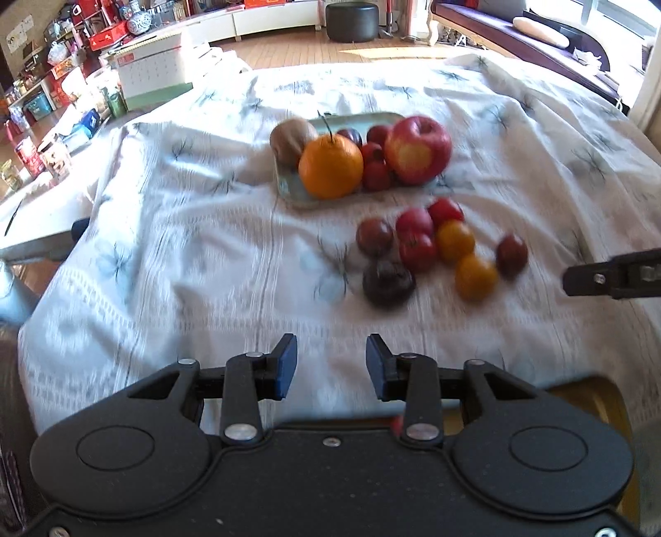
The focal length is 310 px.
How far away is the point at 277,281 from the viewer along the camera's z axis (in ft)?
0.86

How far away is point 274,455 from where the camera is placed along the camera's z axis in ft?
0.17

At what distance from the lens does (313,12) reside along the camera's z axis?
1909mm

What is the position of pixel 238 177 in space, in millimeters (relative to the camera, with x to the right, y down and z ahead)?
(-120, -114, 363)

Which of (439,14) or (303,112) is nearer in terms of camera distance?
(303,112)

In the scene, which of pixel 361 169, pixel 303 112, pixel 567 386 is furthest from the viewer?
pixel 303 112

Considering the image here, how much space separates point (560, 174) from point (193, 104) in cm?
69.8

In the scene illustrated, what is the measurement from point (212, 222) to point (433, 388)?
0.963 ft

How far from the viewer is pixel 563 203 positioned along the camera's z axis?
0.927 ft

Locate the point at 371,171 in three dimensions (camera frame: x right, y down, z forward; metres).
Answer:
(0.041, -0.108, 0.326)

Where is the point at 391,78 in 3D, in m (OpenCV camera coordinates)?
(0.116, -0.379, 0.522)

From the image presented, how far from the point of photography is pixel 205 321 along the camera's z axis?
0.24 metres

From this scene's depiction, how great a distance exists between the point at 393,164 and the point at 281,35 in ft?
8.54

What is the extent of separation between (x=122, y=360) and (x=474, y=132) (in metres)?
0.49

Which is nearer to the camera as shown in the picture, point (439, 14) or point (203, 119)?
point (203, 119)

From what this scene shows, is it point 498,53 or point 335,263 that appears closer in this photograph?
point 335,263

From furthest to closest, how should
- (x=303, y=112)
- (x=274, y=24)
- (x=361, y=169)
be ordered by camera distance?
(x=274, y=24), (x=303, y=112), (x=361, y=169)

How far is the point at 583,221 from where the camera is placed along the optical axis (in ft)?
0.83

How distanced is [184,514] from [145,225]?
16.16 inches

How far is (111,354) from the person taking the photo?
0.20 meters

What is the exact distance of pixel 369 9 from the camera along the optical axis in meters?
1.61

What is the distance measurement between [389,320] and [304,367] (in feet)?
0.26

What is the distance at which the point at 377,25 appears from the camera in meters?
1.78
